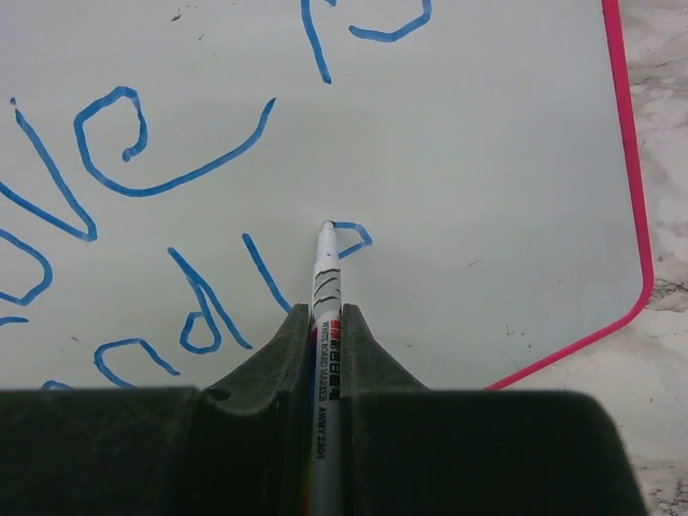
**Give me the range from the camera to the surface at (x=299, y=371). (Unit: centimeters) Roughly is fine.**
9 centimeters.

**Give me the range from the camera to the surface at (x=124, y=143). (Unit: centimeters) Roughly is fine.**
16 centimeters.

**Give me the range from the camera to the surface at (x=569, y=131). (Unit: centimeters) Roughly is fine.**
19 centimeters.

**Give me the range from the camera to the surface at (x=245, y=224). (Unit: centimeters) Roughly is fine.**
18 centimeters.

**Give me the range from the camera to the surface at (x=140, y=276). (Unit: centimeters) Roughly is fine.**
18 centimeters.

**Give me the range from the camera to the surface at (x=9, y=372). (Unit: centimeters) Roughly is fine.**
20 centimeters.

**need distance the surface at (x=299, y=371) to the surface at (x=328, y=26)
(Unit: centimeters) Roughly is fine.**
12 centimeters.

